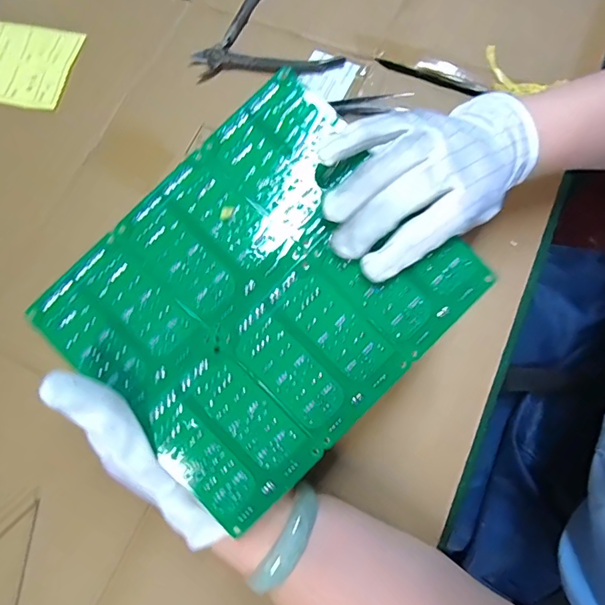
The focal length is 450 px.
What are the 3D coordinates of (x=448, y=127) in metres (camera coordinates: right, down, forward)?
(0.085, -0.103, 0.265)

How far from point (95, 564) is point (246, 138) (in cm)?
32.4

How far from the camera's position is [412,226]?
0.812ft

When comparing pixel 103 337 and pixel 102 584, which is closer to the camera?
pixel 103 337

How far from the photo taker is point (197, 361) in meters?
0.256

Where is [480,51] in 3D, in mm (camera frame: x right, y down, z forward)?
(173, -245, 443)

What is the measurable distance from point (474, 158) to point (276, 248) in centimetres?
12.6

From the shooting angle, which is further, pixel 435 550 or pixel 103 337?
pixel 435 550

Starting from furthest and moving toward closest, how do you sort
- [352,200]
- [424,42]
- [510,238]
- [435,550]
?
[424,42]
[510,238]
[435,550]
[352,200]

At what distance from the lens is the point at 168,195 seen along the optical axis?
259 millimetres

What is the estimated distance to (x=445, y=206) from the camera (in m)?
0.247

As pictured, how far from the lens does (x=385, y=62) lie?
44.3cm

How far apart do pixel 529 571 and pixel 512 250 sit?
31.6cm

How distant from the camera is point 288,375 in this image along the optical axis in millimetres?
256

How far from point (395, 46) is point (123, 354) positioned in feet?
1.284

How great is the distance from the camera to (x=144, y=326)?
256 mm

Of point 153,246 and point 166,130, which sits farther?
point 166,130

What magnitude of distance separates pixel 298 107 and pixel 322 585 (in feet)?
0.938

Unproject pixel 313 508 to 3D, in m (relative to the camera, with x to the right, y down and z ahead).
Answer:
(0.007, 0.132, 0.289)

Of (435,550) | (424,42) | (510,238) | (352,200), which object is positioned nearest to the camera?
(352,200)

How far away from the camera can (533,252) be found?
38.5cm

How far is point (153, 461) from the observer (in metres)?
0.248

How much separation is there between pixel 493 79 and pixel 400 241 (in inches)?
11.31
